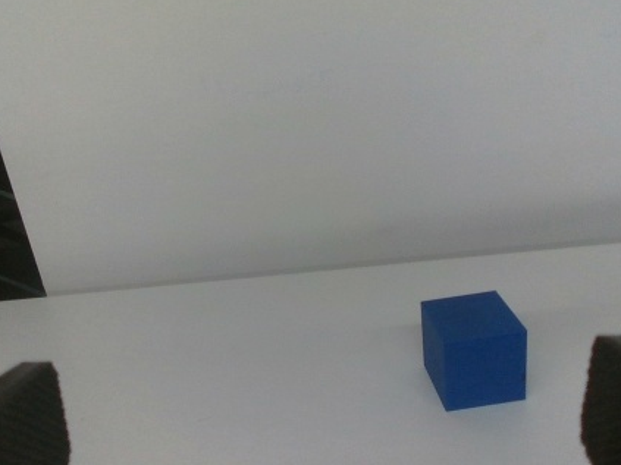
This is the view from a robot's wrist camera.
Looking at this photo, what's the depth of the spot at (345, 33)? Roughly 54.8 centimeters.
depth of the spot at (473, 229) Roughly 61.7 centimeters from the viewpoint.
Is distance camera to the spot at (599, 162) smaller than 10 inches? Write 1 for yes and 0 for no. 0
